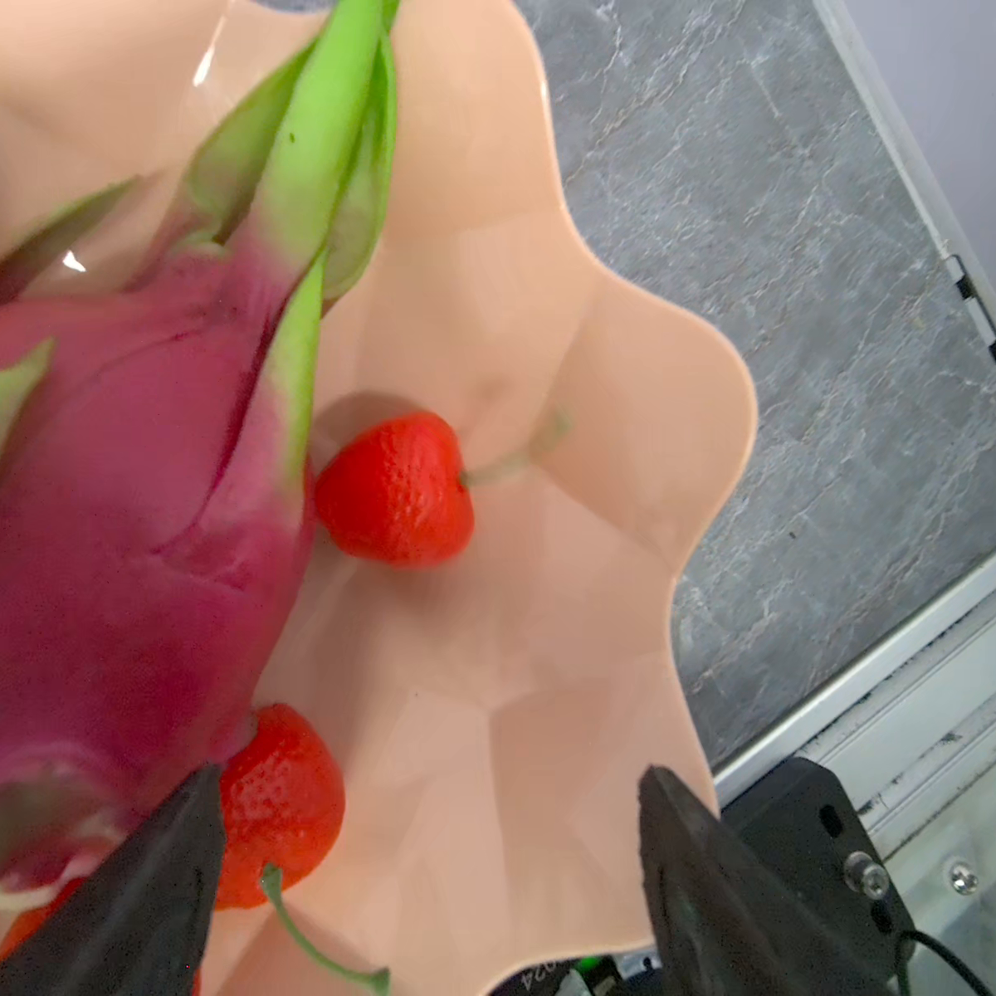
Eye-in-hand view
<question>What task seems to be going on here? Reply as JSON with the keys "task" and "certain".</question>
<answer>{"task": "picking up or placing fruit in a bowl", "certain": false}</answer>
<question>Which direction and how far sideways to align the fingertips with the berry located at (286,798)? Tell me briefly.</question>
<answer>1.2 inches to the left, roughly.</answer>
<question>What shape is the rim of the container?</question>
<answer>Wavy, with rounded scallops</answer>
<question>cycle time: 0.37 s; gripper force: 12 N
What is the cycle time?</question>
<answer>0.37 s</answer>
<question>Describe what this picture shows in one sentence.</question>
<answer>A gripper's two dark fingers reach over a peach-coloured, wavy-edged bowl holding a pink dragon fruit and some small red fruits with green stems, with a grey marbled surface beside it.</answer>
